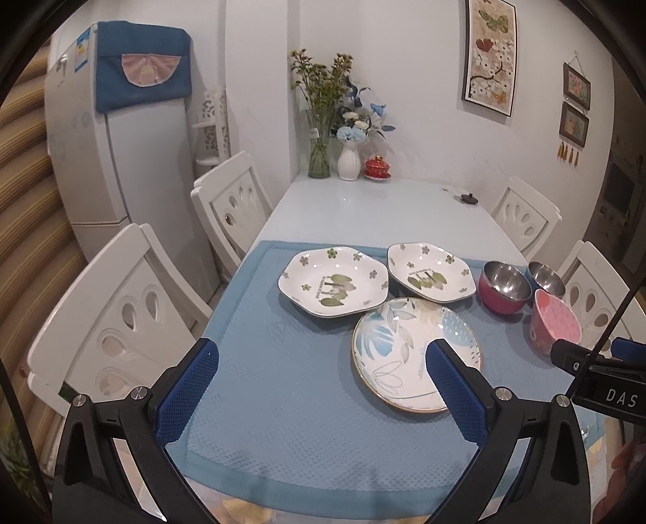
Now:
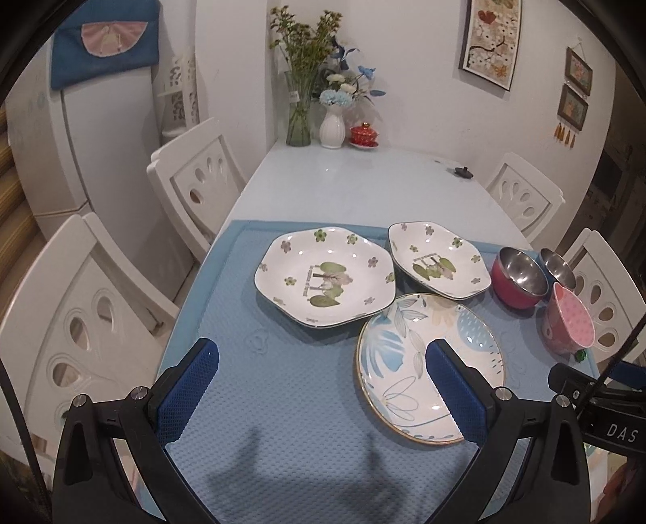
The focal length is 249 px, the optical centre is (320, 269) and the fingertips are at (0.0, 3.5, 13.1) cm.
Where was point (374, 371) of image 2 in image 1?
[367, 354]
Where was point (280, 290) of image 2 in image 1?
[298, 293]
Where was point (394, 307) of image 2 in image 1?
[386, 307]
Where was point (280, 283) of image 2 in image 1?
[297, 288]
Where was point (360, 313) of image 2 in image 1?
[358, 309]
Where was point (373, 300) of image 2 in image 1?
[370, 302]
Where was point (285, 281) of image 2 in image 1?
[302, 287]
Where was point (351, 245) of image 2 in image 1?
[356, 261]
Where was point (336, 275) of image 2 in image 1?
[343, 284]
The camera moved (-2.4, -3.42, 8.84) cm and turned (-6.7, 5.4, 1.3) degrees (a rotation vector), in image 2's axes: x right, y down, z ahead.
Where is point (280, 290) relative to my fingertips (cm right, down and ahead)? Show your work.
In image 1: (298, 293)
Lens distortion: small
Without the rotation = (298, 293) rotated by (6.7, -5.4, -1.3) degrees = (274, 265)
Parallax in y = 265 - 290 = -25 px
Pixels from centre = 265 - 269 = -4 px
Depth = (focal length * move down - pixels from centre * move ahead) / parallax = (249 * (-3.42) - (-4) * 8.84) / (-25) = (-851.58 - (-35.36)) / (-25) = -816.22 / (-25) = 32.6 cm
Right of the camera = (x - centre x) * depth / focal length = (280 - 320) * 32.6 / 249 = -5.2 cm
Down from the camera = (y - centre y) * depth / focal length = (290 - 269) * 32.6 / 249 = 2.7 cm
From the fingertips = (right, down, depth) - fingertips = (-5.2, 2.7, 32.6) - (0.0, 3.5, 13.1) = (-5.2, -0.8, 19.5) cm
If I closed now, would that point be between the fingertips? no
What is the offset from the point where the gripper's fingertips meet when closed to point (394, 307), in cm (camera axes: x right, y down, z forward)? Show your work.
In image 1: (386, 307)
Lens distortion: small
Without the rotation = (386, 307) rotated by (6.7, -5.4, -1.3) degrees = (361, 276)
Parallax in x = 361 - 394 = -33 px
Pixels from centre = 361 - 320 = 41 px
Depth = (focal length * move right - pixels from centre * move ahead) / parallax = (249 * (-2.4) - 41 * 8.84) / (-33) = (-597.6 - 362.44) / (-33) = -960.04 / (-33) = 29.1 cm
Right of the camera ≈ 9.0 cm
Down from the camera ≈ 4.7 cm
From the fingertips = (right, down, depth) - fingertips = (9.0, 4.7, 29.1) - (0.0, 3.5, 13.1) = (9.0, 1.2, 16.0) cm
If I closed now, would that point be between the fingertips? no
